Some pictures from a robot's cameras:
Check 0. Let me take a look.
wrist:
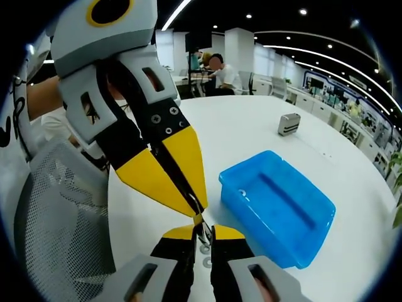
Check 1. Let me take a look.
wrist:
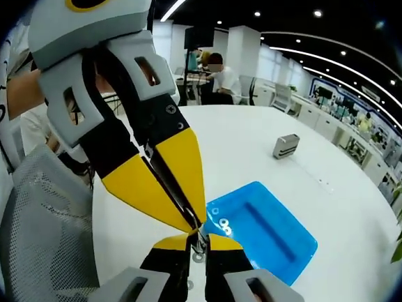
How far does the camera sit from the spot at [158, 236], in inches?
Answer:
8.1
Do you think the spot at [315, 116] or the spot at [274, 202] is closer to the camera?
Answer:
spot at [274, 202]
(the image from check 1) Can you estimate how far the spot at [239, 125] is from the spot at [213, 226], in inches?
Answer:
19.6
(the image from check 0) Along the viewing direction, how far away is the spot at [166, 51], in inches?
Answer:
119.2
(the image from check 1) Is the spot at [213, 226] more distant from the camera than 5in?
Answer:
yes
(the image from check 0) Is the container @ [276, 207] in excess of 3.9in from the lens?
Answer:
yes
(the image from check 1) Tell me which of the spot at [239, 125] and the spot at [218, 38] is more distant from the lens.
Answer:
spot at [218, 38]
